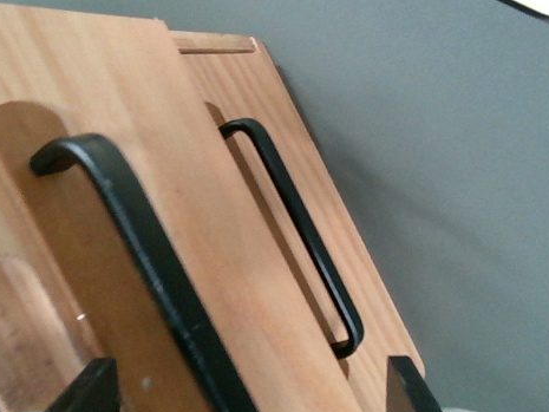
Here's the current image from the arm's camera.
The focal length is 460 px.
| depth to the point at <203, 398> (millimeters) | 137 |
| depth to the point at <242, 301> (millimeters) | 206 |
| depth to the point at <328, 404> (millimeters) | 222 |
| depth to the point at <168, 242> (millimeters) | 140 |
